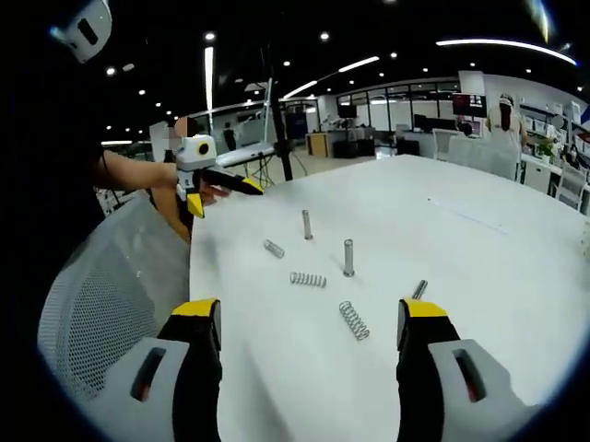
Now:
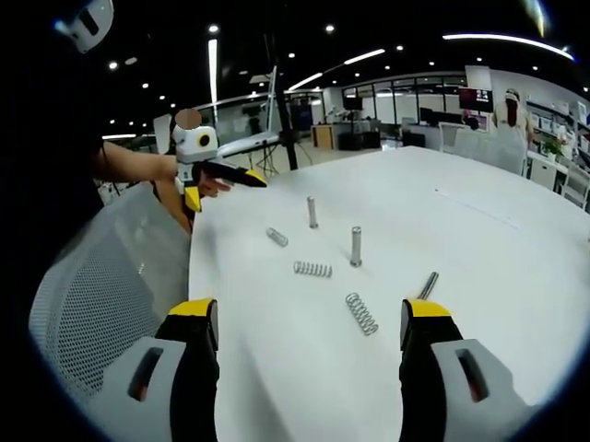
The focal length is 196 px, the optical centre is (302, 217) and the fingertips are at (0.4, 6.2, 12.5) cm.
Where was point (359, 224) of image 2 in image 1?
[351, 236]
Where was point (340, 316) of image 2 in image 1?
[334, 323]
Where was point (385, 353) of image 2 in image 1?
[378, 358]
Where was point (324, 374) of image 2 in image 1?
[320, 379]
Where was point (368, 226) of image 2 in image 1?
[361, 236]
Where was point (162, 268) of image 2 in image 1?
[161, 277]
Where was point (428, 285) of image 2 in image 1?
[417, 292]
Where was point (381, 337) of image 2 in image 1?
[373, 343]
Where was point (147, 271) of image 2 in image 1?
[146, 280]
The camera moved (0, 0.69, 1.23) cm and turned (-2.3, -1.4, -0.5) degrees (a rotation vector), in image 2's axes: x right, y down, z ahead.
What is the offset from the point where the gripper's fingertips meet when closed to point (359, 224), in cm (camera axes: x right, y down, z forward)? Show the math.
Same point in image 1: (351, 236)
Lens distortion: small
With the camera's turn undone = (351, 236) rotated by (2.3, 1.4, 0.5) degrees = (356, 229)
Shift in y = 229 - 224 = 5 px, too small to triangulate
Depth by eye ≈ 35.1 cm
Right of the camera ≈ 10.4 cm
Down from the camera ≈ 1.2 cm
From the fingertips = (right, down, depth) - fingertips = (10.4, 1.2, 35.1) - (0.4, 6.2, 12.5) = (10.0, -5.0, 22.6) cm
Between the fingers? no
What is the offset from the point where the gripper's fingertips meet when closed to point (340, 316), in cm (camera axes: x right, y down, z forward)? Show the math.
Same point in image 1: (334, 323)
Lens distortion: too large to triangulate
Depth by eye ≈ 19.0 cm
Right of the camera ≈ 4.1 cm
Down from the camera ≈ 10.7 cm
From the fingertips = (right, down, depth) - fingertips = (4.1, 10.7, 19.0) - (0.4, 6.2, 12.5) = (3.7, 4.5, 6.5) cm
Between the fingers? no
